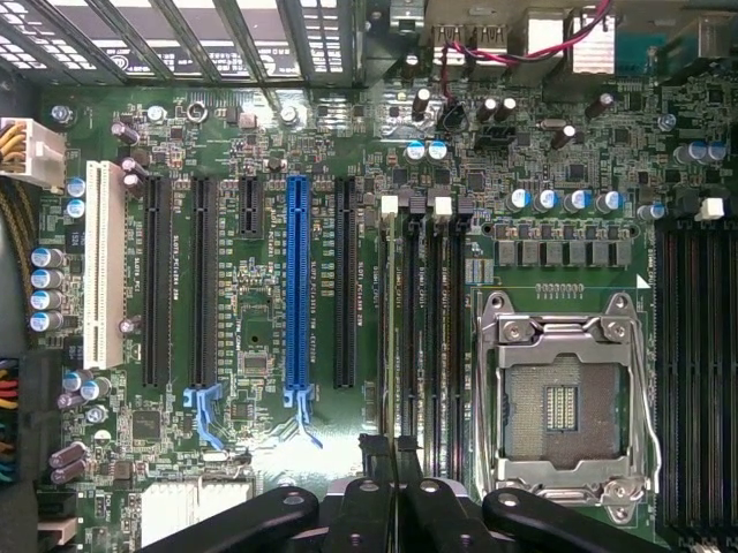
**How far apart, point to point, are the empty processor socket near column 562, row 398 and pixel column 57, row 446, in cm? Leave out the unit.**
22.0

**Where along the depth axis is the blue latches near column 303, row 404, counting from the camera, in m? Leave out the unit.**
0.190

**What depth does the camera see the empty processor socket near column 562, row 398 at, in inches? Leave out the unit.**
7.8

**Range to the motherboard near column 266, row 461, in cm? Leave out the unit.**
19.8

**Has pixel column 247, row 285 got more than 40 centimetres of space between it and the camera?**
No

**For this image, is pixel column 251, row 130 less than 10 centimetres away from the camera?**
No

